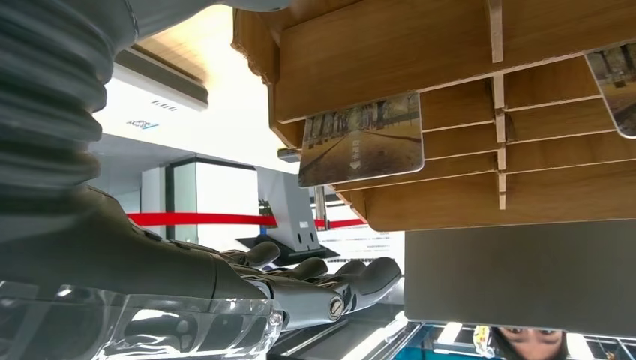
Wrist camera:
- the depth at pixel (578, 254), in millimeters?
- 268 millimeters
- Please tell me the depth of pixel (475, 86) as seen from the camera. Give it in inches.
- 6.0 inches
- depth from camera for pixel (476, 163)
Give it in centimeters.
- 18.3 centimeters
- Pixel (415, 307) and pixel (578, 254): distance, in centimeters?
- 14.5 centimeters
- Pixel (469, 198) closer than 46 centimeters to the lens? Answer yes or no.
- yes
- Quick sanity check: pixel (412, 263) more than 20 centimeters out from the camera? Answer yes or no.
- yes
